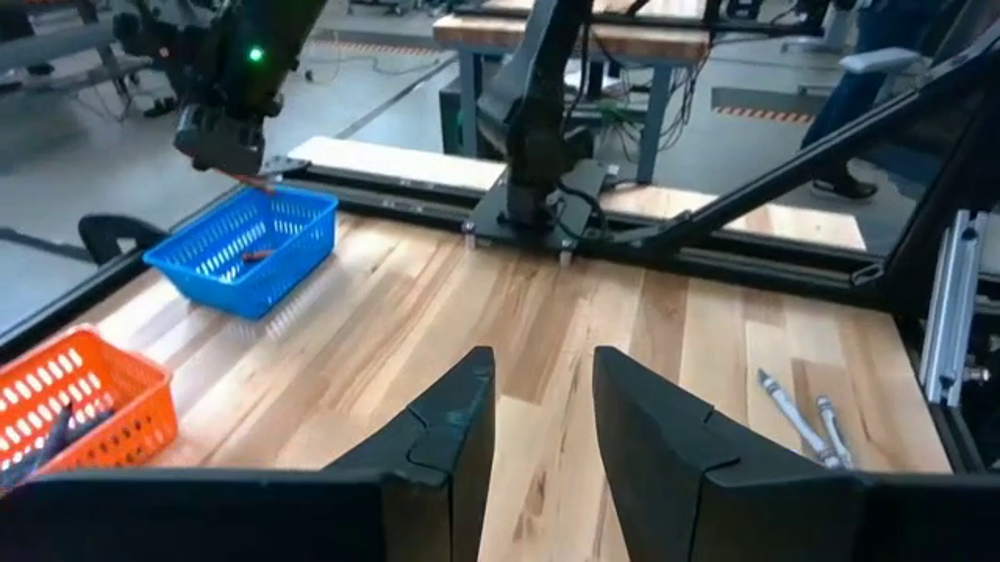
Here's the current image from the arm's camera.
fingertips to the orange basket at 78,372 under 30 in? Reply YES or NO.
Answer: YES
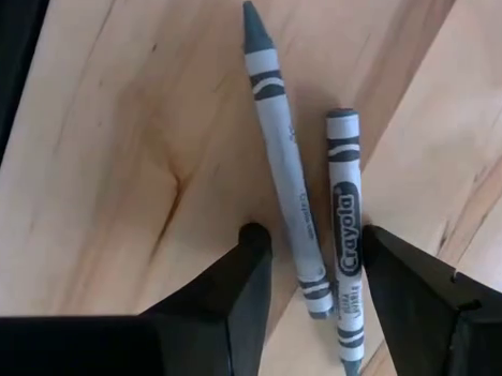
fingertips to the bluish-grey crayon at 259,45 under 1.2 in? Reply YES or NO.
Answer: NO
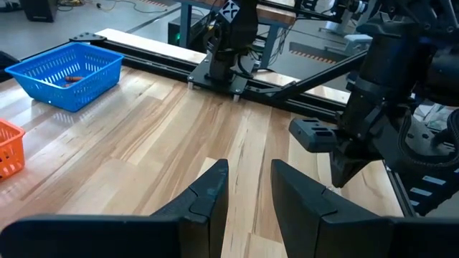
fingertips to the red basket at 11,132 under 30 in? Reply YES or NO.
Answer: YES
